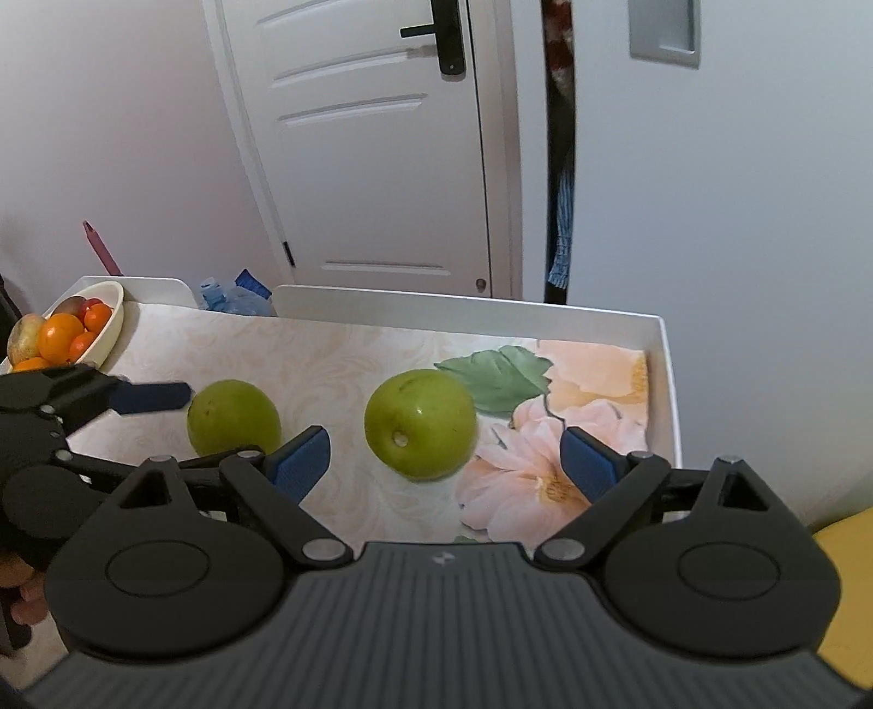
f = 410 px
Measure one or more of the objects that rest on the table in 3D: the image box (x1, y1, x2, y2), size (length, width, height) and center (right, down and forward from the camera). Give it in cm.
green apple: [364, 369, 477, 480], [5.0, 4.1, 4.6], [-0.6, 4.0, 19.3] cm

